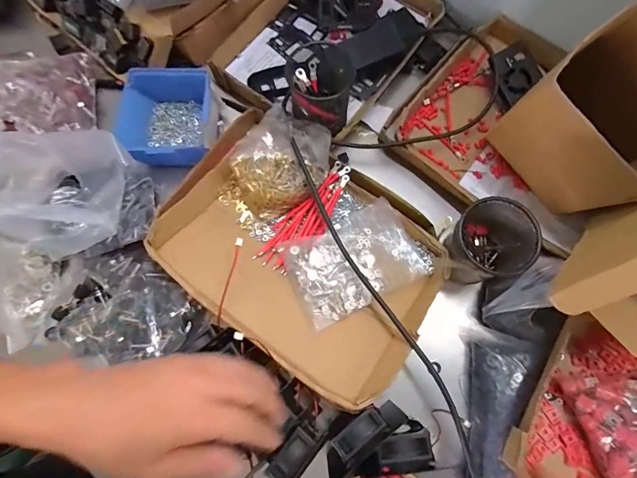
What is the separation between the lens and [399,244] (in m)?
0.452

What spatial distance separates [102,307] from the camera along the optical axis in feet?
1.471

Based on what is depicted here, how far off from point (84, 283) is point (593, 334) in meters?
0.637

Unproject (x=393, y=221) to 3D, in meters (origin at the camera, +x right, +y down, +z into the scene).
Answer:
(0.095, -0.023, 0.436)

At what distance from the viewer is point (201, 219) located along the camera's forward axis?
47.3 centimetres

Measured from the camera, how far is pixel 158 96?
53.3 cm

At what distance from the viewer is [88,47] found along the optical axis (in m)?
0.550

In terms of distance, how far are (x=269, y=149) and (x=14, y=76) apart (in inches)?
17.24

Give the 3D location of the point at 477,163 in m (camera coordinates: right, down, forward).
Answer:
(0.225, -0.106, 0.490)

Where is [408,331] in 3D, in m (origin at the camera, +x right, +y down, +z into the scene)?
(0.106, 0.108, 0.407)

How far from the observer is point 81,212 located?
349 mm

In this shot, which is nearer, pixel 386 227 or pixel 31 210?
pixel 31 210

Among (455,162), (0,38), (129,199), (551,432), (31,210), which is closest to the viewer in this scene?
(31,210)

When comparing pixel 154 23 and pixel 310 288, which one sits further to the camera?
pixel 154 23

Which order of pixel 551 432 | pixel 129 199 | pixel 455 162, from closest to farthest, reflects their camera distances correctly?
1. pixel 551 432
2. pixel 129 199
3. pixel 455 162

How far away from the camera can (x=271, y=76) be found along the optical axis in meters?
0.545

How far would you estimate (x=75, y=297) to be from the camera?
46.0 cm

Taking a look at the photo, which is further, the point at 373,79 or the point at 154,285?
the point at 373,79

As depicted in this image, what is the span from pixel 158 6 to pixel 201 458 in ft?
1.903

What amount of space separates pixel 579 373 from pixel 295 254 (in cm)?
35.3

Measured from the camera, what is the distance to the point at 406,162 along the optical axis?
0.491m

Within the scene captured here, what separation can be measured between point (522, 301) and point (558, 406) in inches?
4.69

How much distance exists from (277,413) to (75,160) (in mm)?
404
